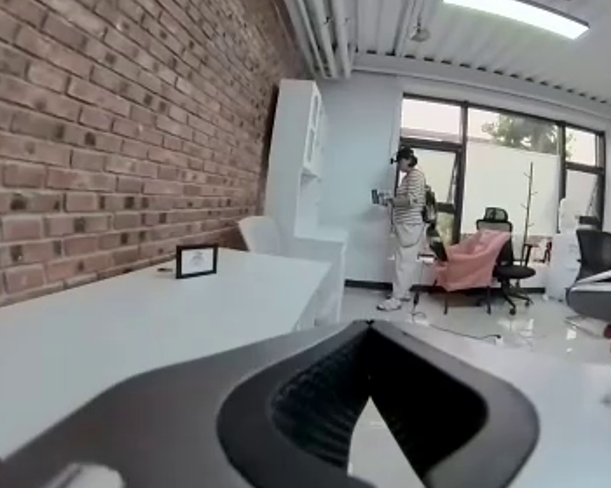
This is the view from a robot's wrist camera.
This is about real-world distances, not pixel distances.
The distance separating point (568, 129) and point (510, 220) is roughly 6.4 ft.
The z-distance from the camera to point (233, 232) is 5.5 ft.
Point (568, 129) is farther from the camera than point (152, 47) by 6.0 ft.
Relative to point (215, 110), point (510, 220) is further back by 5.7 ft.
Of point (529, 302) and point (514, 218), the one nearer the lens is point (529, 302).
